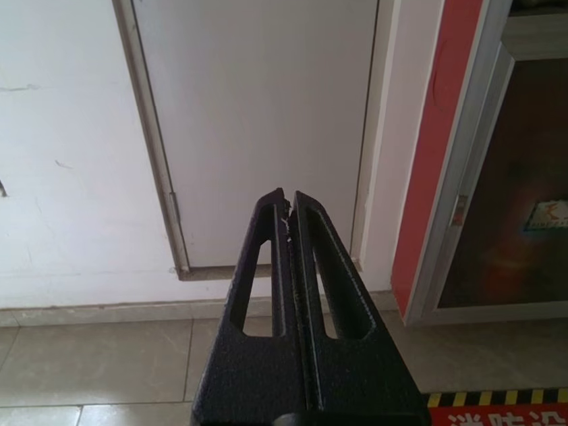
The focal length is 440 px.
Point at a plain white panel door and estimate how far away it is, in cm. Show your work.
Pixel: (255, 112)
Edge pixels: (158, 121), (363, 121)
Size in pixels = 363 − 158 = 205 px
Actual size ≈ 49.2 cm
Depth = focal length × actual size ÷ size in pixels = 440 × 49.2 ÷ 205 = 105.6 cm
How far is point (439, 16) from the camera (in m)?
0.872
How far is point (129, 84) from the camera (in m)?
0.974
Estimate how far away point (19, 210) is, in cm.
120.5
